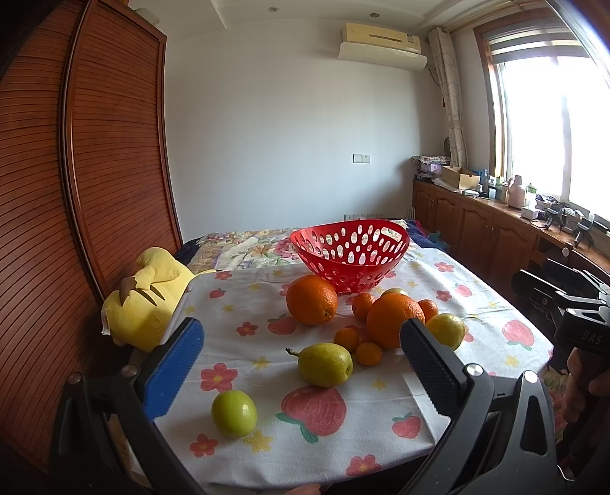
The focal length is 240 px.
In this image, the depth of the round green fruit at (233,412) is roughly 18.6 centimetres.
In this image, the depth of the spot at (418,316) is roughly 27.6 centimetres.
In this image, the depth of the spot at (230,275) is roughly 53.3 centimetres.
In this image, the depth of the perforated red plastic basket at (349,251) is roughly 55.8 centimetres.
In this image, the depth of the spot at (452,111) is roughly 150.7 centimetres.
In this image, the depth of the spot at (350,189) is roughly 218.8 centimetres.
